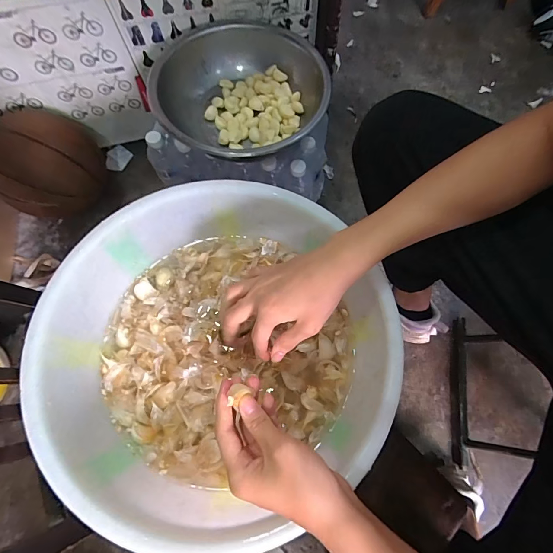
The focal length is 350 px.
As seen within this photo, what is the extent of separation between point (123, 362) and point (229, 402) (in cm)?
21.2

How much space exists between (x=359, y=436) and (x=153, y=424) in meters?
0.246

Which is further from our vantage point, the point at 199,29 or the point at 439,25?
the point at 439,25

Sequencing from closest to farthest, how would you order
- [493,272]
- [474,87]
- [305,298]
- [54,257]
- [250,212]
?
[305,298] → [493,272] → [250,212] → [54,257] → [474,87]

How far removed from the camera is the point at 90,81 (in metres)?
0.810

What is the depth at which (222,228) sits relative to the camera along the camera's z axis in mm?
496

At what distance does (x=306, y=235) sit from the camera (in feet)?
1.516

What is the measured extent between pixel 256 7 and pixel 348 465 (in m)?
0.855

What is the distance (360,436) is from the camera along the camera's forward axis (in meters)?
0.357

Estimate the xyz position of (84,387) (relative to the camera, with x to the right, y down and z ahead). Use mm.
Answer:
(-224, 131, 426)

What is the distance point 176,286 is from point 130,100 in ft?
2.047

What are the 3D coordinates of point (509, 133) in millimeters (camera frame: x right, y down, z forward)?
(220, -134, 309)

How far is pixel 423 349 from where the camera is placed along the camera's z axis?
77.9 cm

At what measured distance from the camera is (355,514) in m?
0.258

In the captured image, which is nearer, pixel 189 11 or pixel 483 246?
pixel 483 246

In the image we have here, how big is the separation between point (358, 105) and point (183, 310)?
889 mm

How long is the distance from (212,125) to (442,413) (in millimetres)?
805

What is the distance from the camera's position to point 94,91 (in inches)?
32.73

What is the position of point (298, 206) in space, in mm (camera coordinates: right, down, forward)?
(30, -87, 432)

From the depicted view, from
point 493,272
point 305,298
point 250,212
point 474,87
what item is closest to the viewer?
point 305,298

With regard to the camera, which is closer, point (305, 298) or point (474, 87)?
point (305, 298)

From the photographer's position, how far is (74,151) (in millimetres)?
786

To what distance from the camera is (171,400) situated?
0.436m
